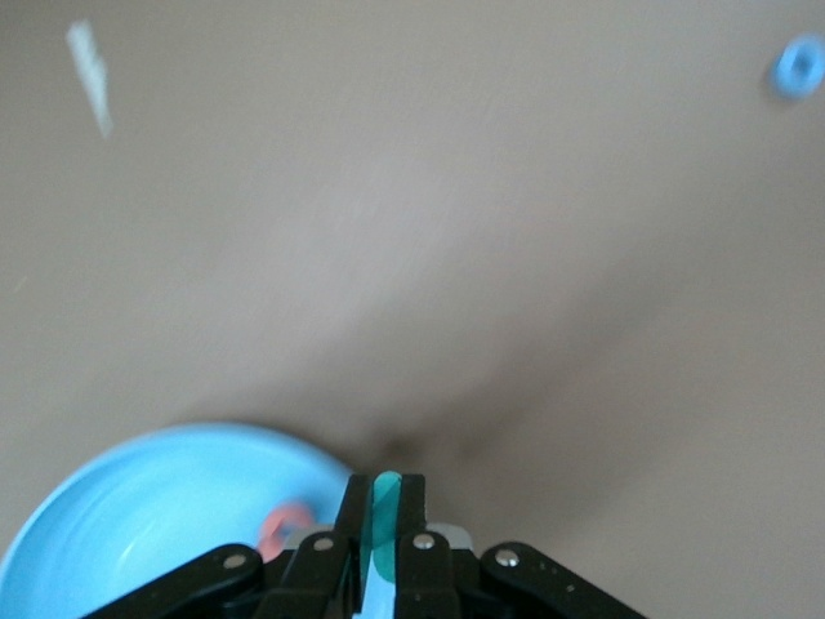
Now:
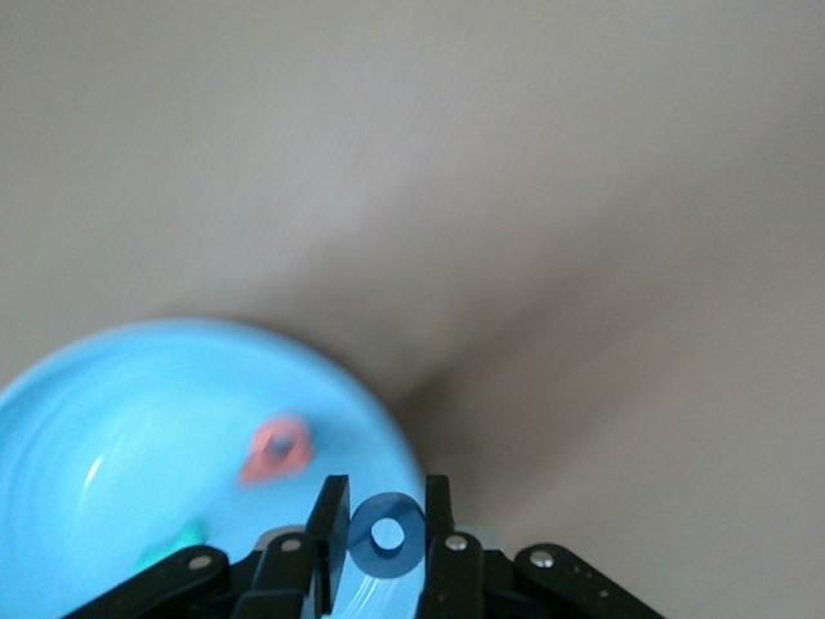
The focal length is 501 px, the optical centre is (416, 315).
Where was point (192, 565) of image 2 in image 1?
on the gripper
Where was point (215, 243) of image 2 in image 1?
[231, 353]
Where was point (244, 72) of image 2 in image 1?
[254, 212]
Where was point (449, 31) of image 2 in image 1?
[424, 169]
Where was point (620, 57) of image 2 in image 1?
[573, 180]
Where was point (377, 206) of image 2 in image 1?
[368, 316]
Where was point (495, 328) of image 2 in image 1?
[477, 418]
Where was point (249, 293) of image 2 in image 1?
[260, 394]
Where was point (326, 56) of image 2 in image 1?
[322, 195]
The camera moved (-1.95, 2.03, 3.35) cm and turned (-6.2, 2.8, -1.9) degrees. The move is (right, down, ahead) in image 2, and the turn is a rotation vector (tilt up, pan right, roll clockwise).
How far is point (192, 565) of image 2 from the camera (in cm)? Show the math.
Same point in image 1: it moves with the camera, so can't triangulate
Depth by eye ≈ 10.6 cm
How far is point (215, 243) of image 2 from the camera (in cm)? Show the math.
Same point in image 1: (231, 353)
Lens distortion: small
Without the rotation = (231, 353) rotated by (6.2, -2.8, 1.9) degrees = (203, 292)
Parallax in y = 292 - 243 = 49 px
Pixels from centre = 292 - 315 = -23 px
Depth = (focal length × move down - pixels from centre × move ahead) / parallax = (501 × 2.03 - (-23) × 3.35) / 49 = (1017.03 - (-77.05)) / 49 = 1094.08 / 49 = 22.3 cm
